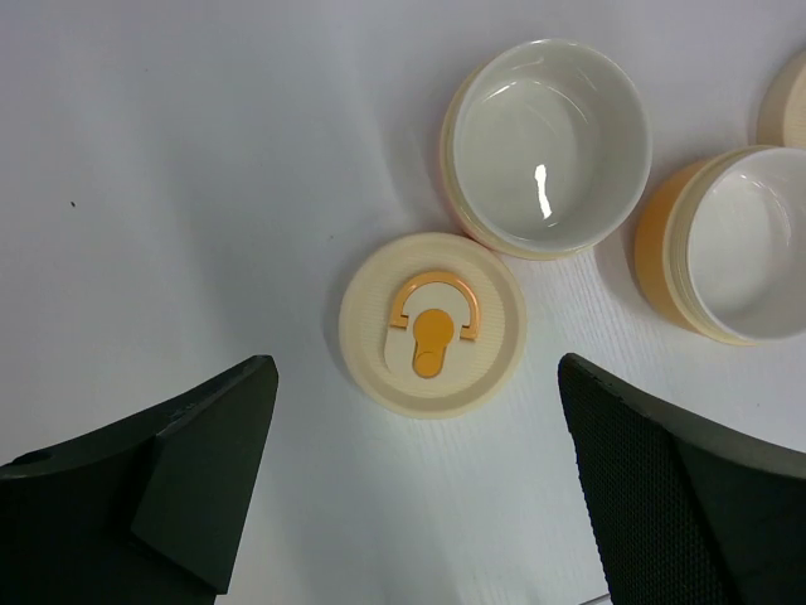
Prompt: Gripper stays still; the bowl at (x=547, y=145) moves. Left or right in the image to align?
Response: Left.

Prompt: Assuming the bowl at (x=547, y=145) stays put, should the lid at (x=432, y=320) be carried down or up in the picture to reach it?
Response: Up.

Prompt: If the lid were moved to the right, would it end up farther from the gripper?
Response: Yes.

